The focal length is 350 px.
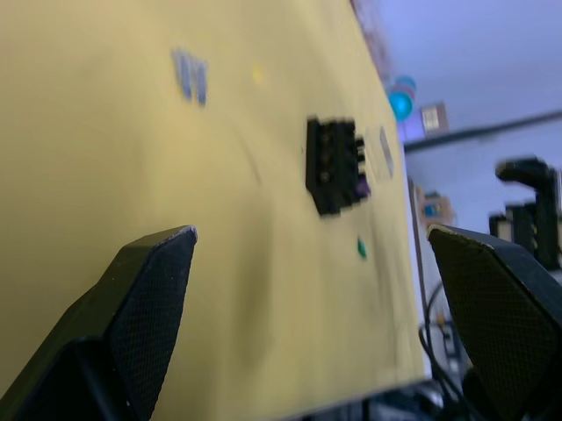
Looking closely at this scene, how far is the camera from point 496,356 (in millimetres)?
70

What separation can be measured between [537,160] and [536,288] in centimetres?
26.1

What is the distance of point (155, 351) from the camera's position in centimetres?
7.1

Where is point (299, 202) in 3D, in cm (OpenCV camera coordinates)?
(1.4, -0.3, 23.2)

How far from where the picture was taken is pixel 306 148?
10.21 inches

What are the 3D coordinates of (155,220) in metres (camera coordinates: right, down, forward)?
(-0.043, 0.005, 0.119)

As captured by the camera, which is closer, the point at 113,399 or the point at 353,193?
the point at 113,399

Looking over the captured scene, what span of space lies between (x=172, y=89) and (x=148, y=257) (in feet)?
0.312

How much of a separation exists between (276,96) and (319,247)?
0.110 meters

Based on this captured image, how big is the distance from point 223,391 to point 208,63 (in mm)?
149

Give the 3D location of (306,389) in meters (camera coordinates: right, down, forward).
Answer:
(0.015, 0.102, 0.188)

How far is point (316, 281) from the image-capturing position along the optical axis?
0.230 meters

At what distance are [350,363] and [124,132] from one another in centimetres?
22.8

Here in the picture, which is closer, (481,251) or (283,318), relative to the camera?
(481,251)

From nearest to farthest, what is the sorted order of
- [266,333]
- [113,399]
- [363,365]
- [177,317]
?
1. [113,399]
2. [177,317]
3. [266,333]
4. [363,365]

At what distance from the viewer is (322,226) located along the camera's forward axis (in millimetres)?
260

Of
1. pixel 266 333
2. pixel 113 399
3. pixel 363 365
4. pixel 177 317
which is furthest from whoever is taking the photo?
pixel 363 365

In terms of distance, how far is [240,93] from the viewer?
191 millimetres

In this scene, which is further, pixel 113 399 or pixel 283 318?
pixel 283 318

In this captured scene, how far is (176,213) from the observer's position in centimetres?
12.8

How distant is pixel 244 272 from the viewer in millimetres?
158

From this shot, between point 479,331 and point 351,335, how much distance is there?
207mm

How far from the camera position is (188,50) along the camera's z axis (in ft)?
0.516
